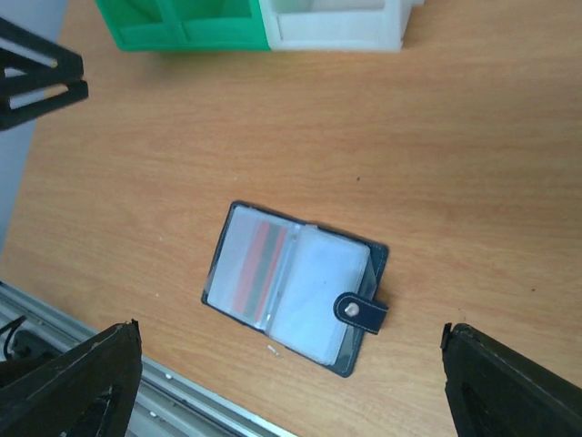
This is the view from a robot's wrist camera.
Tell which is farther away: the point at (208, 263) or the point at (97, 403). The point at (208, 263)
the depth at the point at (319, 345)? 274 millimetres
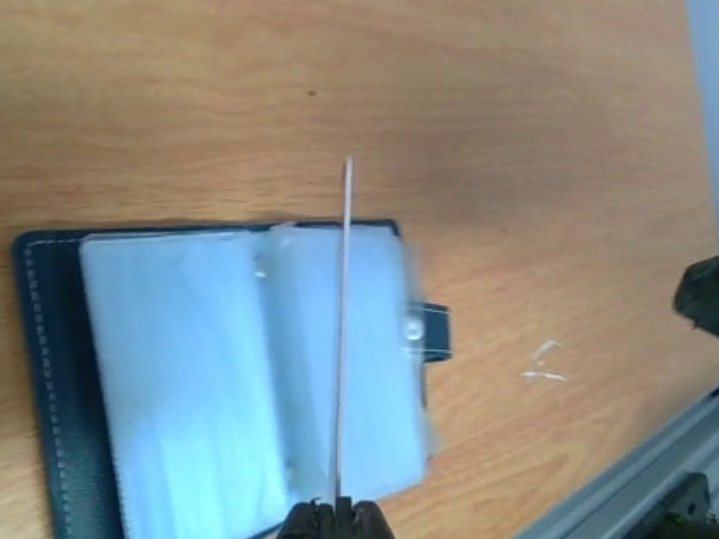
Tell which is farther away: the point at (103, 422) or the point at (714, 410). The point at (714, 410)
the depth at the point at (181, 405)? 190 millimetres
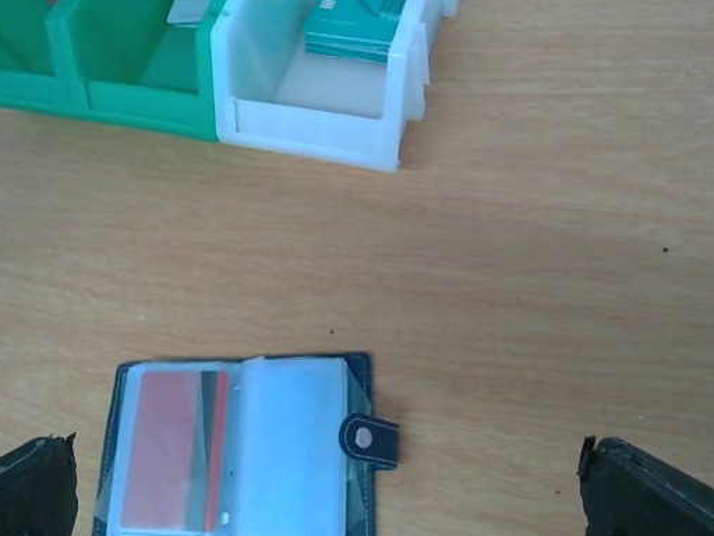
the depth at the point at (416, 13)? 295 millimetres
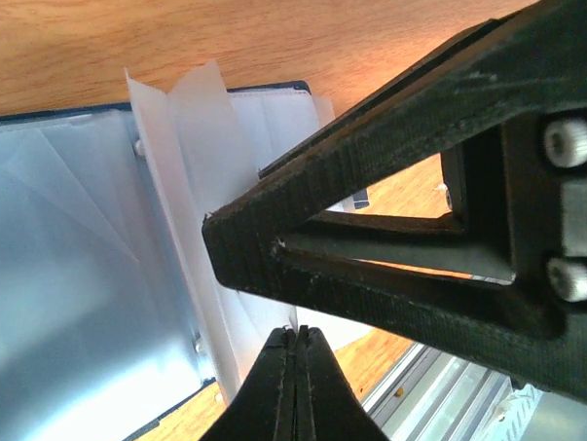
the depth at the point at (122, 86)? 121 millimetres
